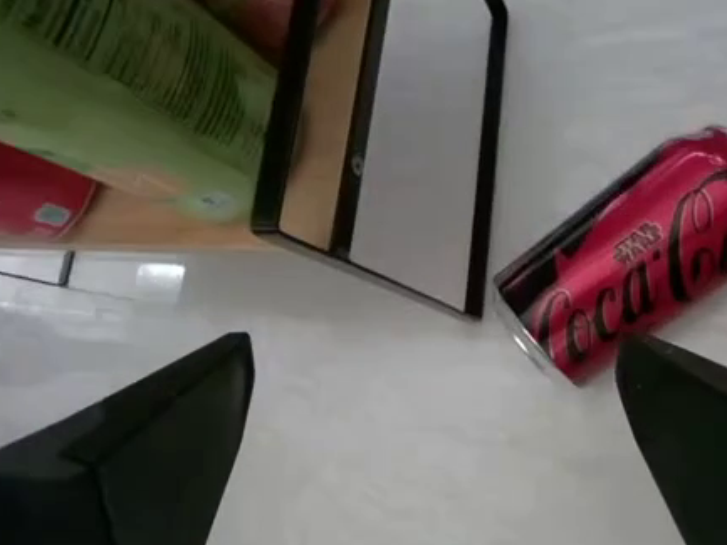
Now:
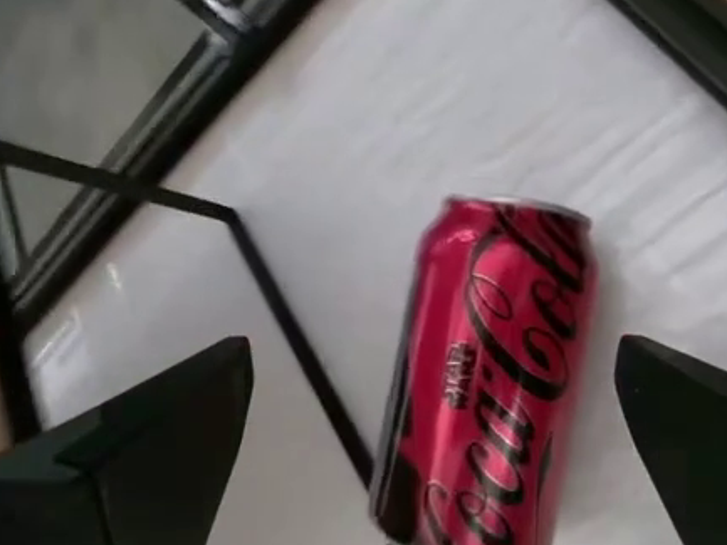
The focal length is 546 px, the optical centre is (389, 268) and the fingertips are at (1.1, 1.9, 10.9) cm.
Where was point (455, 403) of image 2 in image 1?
[619, 257]
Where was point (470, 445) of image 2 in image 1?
[608, 288]
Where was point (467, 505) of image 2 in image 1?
[576, 319]
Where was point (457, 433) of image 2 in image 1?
[605, 275]
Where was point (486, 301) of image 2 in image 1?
[694, 212]
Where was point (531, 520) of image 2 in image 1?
[605, 355]
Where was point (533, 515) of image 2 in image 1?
[609, 354]
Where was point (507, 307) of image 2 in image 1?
[705, 226]
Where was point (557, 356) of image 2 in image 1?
[705, 279]
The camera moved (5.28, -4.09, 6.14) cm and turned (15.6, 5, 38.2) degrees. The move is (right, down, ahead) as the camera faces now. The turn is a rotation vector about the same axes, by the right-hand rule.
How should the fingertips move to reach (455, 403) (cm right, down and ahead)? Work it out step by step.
In image 1: (619, 257)
Lens distortion: small
Without the rotation = (619, 257) rotated by (-15.6, -5, -38.2) degrees = (560, 273)
Parallax in y = 273 - 403 = -130 px
Pixels from centre = 273 - 268 = 5 px
Depth = (focal length * move down - pixels from centre * move ahead) / parallax = (546 * (-4.09) - 5 * 6.14) / (-130) = (-2233.14 - 30.7) / (-130) = -2263.84 / (-130) = 17.4 cm
Right of the camera = (x - centre x) * depth / focal length = (455 - 389) * 17.4 / 546 = 2.1 cm
Down from the camera = (y - centre y) * depth / focal length = (403 - 268) * 17.4 / 546 = 4.3 cm
Offset = (right, down, depth) - fingertips = (2.1, 4.3, 17.4) - (1.1, 1.9, 10.9) = (1.0, 2.4, 6.5) cm
Between the fingers? no
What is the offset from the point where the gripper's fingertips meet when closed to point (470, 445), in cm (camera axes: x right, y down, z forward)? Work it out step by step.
In image 1: (608, 288)
Lens distortion: small
Without the rotation = (608, 288) rotated by (-15.6, -5, -38.2) degrees = (573, 302)
Parallax in y = 302 - 445 = -143 px
Pixels from centre = 302 - 268 = 34 px
Depth = (focal length * move down - pixels from centre * move ahead) / parallax = (546 * (-4.09) - 34 * 6.14) / (-143) = (-2233.14 - 208.76) / (-143) = -2441.9 / (-143) = 17.1 cm
Right of the camera = (x - centre x) * depth / focal length = (470 - 389) * 17.1 / 546 = 2.5 cm
Down from the camera = (y - centre y) * depth / focal length = (445 - 268) * 17.1 / 546 = 5.5 cm
Offset = (right, down, depth) - fingertips = (2.5, 5.5, 17.1) - (1.1, 1.9, 10.9) = (1.4, 3.6, 6.2) cm
Between the fingers? no
